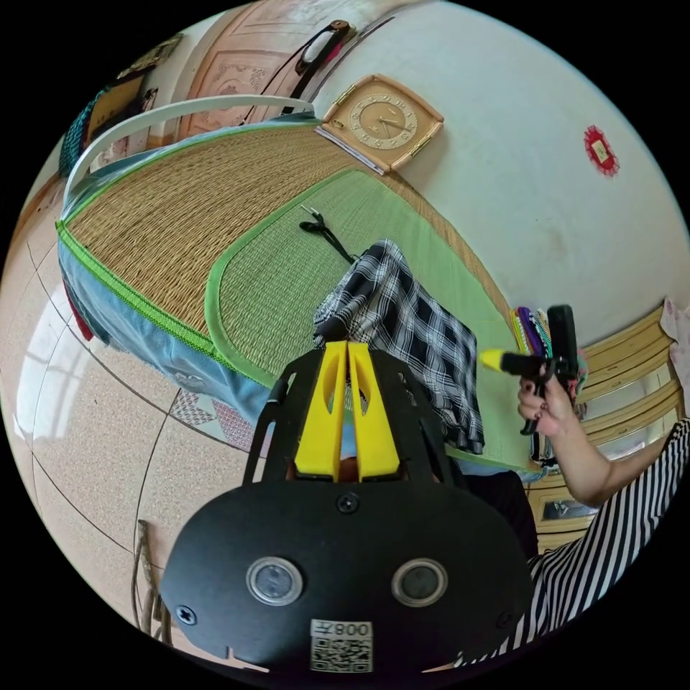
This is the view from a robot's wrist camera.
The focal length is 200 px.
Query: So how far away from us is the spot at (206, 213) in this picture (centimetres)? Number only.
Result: 23.3
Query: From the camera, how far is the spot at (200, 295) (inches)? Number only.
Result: 8.0
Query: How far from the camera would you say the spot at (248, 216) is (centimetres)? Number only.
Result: 27.6
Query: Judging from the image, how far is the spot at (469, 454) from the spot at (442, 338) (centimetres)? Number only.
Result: 26.6
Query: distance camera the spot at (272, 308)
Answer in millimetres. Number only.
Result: 253
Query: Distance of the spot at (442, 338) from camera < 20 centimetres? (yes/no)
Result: no
